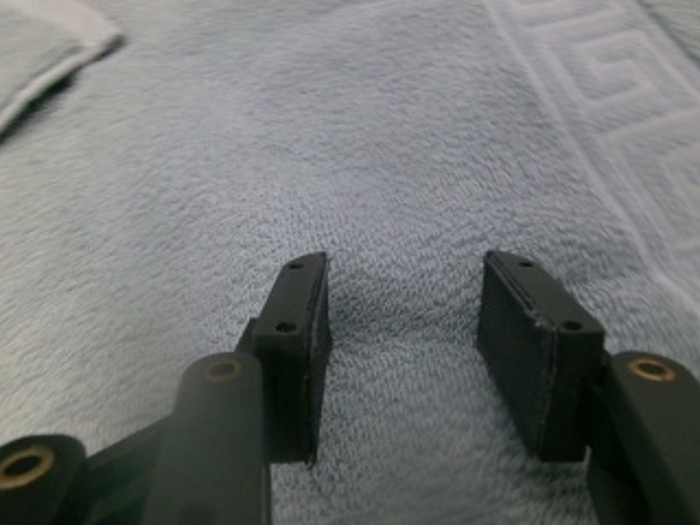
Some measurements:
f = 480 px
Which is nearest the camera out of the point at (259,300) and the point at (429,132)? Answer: The point at (259,300).
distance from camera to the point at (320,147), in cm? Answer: Roughly 17.9 centimetres.
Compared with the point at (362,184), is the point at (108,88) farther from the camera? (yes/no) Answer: Yes.
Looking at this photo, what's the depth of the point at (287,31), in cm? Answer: Roughly 19.6 centimetres.
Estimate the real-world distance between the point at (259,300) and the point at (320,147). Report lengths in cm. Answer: Roughly 6.6 centimetres.
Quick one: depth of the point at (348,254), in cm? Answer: Roughly 15.2 centimetres.
